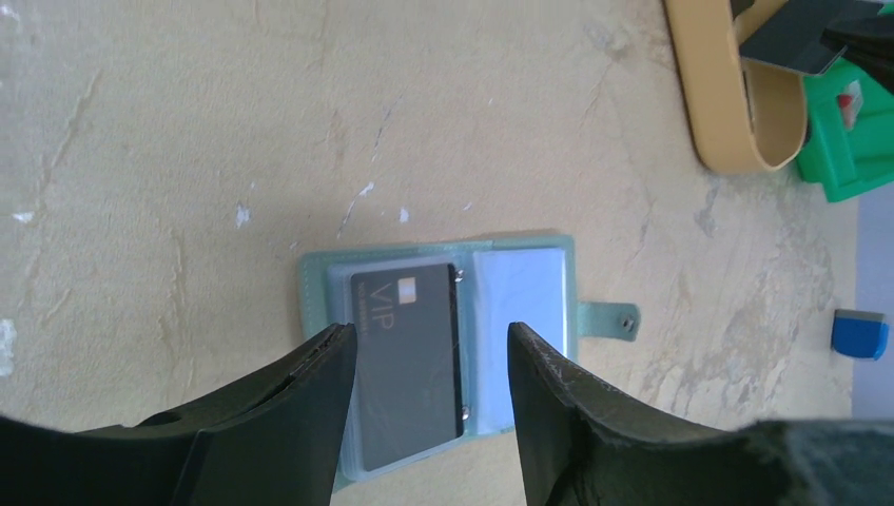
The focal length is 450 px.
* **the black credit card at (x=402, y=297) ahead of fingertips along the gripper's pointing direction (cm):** 4
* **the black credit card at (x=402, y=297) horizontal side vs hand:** left
